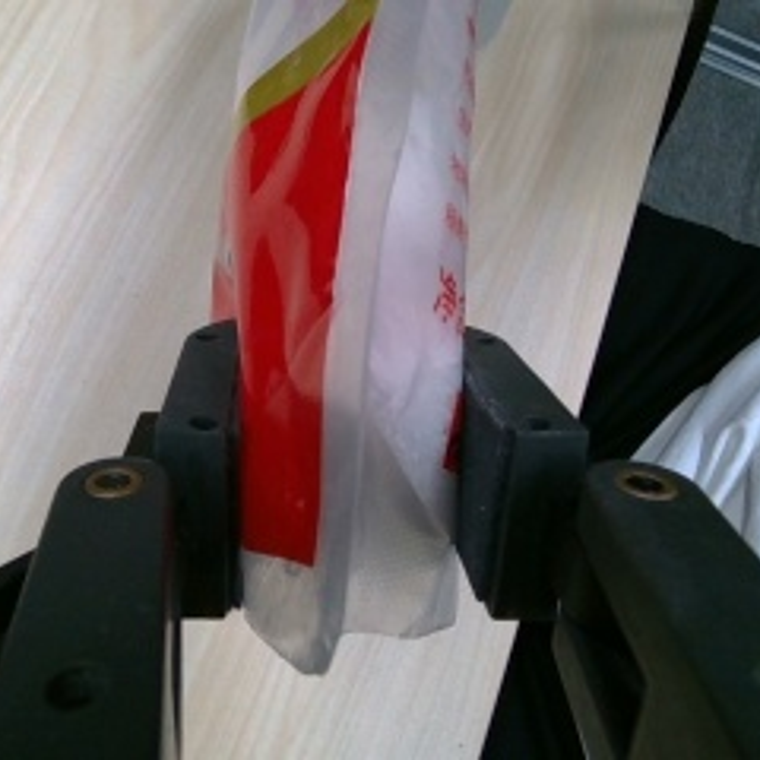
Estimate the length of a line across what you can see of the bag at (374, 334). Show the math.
Physical size ≈ 3.0 cm
Edges: (237, 330), (459, 337)
Apparent size = √((459 - 237)² + (337 - 330)²) = 222 px
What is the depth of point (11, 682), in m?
0.052
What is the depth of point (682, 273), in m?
0.388
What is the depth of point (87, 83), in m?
0.310
